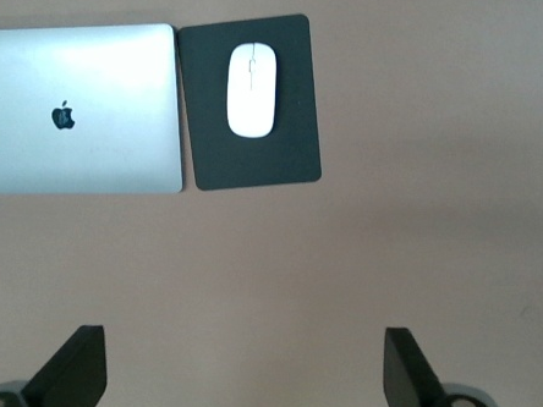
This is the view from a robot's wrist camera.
Suppose the white mouse is pushed on its left side, camera view. Does it slide toward the silver laptop?
A: yes
B: no
Answer: B
If this photo were mirrored by mistake, on which side of the silver laptop would the white mouse appear, right or left?
A: left
B: right
Answer: A
